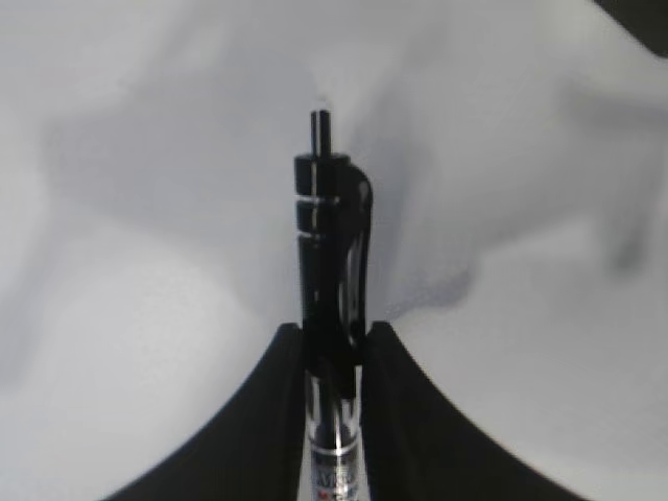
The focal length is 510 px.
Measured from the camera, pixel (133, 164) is 123 millimetres away.
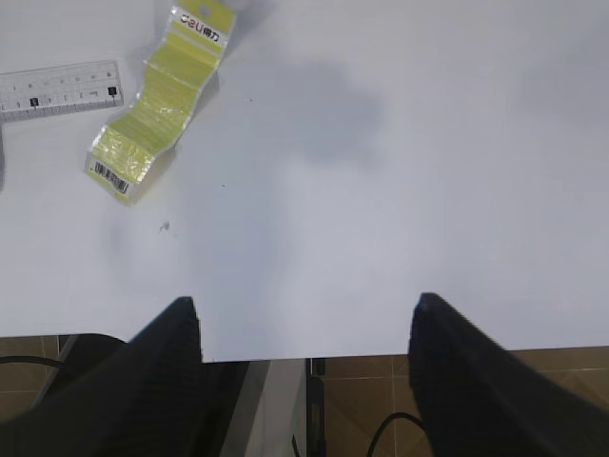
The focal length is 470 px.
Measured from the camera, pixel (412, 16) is 299 millimetres away.
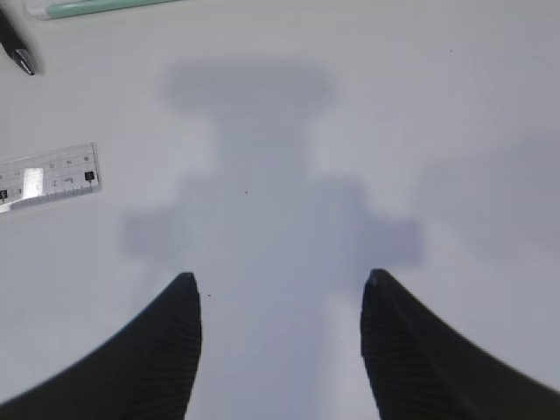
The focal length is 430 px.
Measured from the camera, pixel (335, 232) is 232 millimetres away.
